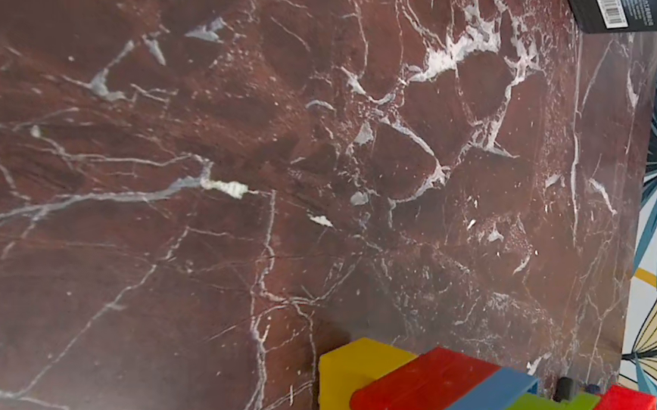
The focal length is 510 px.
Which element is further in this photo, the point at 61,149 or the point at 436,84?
the point at 436,84

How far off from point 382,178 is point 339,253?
0.047m

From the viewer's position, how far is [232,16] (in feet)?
0.707

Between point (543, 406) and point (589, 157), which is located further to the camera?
point (589, 157)

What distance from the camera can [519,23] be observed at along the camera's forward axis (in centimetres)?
37.7

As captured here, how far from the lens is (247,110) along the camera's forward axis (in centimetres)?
22.4

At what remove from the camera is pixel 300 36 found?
0.239 metres

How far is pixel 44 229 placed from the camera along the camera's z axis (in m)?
0.180

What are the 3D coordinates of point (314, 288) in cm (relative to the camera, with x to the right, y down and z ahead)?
(-0.4, 3.9, 25.8)

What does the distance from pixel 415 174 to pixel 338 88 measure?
7.7 cm

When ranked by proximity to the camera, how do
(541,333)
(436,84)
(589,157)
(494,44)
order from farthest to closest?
(589,157) > (541,333) > (494,44) > (436,84)

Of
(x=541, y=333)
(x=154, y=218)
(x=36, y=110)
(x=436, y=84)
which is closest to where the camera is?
(x=36, y=110)

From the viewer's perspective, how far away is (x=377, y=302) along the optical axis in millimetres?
292

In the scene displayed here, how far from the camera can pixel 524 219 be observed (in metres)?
0.413

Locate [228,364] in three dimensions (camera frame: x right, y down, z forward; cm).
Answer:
(-3.9, 6.3, 22.9)

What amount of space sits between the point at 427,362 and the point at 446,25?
0.194m

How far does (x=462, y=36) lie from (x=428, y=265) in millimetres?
143

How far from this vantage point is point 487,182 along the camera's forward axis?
0.364m

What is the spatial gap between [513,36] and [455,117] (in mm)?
101

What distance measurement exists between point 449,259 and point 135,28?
22.7 centimetres

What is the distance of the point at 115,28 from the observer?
0.617ft

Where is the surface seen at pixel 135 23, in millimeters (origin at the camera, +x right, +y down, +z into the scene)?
(-62, -58, 192)

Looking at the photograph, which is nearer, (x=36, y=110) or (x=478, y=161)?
(x=36, y=110)
